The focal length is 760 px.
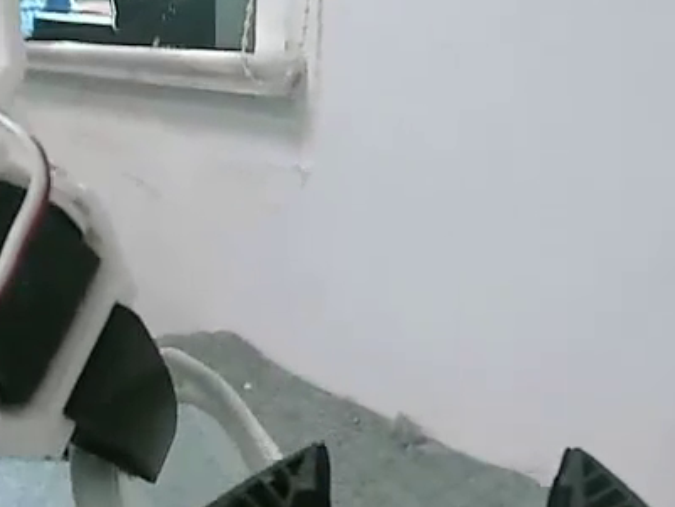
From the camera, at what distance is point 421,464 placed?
52.4cm

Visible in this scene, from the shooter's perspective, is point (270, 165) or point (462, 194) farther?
point (270, 165)

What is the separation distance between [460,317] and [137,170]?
42.0cm

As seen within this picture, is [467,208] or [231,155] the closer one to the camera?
[467,208]

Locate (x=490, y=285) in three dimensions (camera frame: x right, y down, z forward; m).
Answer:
(0.105, 0.022, 0.515)

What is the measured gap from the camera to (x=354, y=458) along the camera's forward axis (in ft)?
1.739

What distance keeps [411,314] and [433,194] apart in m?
0.092

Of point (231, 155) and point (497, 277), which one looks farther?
point (231, 155)

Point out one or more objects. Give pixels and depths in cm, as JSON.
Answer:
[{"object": "white wall", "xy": [598, 160], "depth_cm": 45.1}]

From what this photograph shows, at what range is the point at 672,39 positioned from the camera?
0.416m

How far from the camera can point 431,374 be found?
0.560m

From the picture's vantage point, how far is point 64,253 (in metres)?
0.157

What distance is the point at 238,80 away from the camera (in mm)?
635

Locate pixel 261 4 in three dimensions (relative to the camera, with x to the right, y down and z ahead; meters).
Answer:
(-0.058, -0.193, 0.615)

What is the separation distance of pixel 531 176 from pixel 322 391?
26.2 cm

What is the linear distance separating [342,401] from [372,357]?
48 millimetres

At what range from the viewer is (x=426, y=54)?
0.534 metres

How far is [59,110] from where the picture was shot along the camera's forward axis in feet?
2.971
